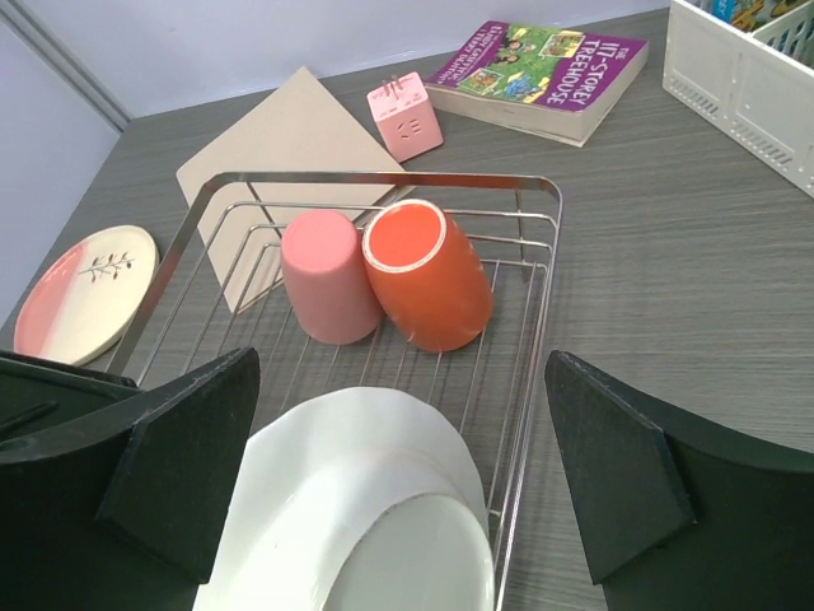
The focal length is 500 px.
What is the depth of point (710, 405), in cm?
33.0
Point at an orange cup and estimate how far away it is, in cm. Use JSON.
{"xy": [425, 270], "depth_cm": 31.3}
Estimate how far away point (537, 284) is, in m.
0.420
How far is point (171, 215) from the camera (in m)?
0.650
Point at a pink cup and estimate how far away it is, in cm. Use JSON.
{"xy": [332, 298], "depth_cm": 36.1}
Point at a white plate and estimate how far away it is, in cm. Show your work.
Location: (354, 452)
Opposite edges: (290, 410), (344, 564)
Size in the image = sqrt((344 - 290)^2 + (564 - 410)^2) = 163 px
Real size: about 6.9 cm
Distance from the camera = focal length * real size / size in the image = 500 * 6.9 / 163 = 21.2 cm
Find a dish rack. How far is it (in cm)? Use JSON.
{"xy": [485, 385], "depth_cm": 39.0}
